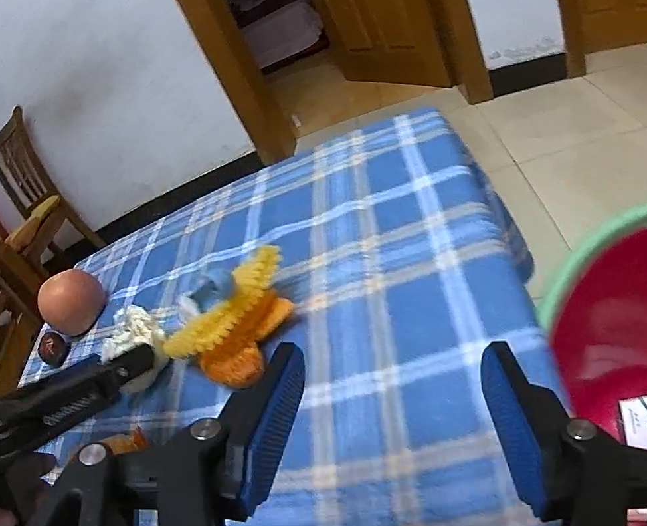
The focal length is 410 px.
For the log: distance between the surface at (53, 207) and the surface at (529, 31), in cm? Approx. 216.4 cm
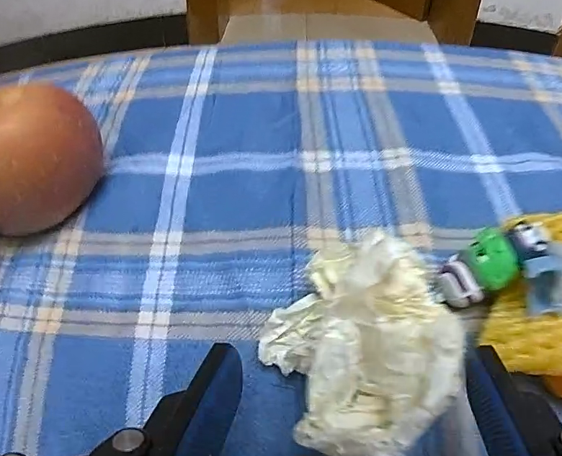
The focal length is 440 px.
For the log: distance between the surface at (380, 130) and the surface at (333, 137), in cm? Approx. 2.6 cm
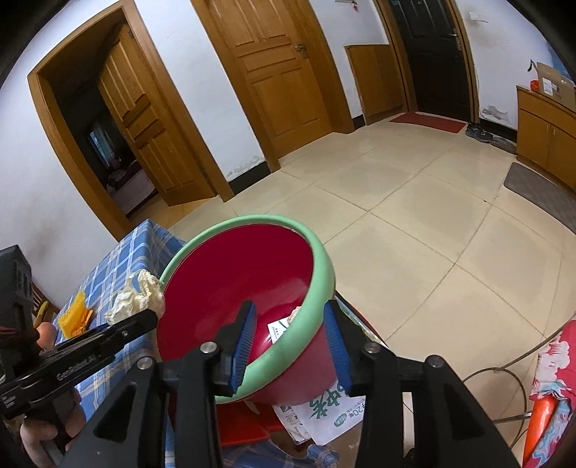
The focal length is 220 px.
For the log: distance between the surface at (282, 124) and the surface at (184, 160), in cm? Approx. 91.4 cm
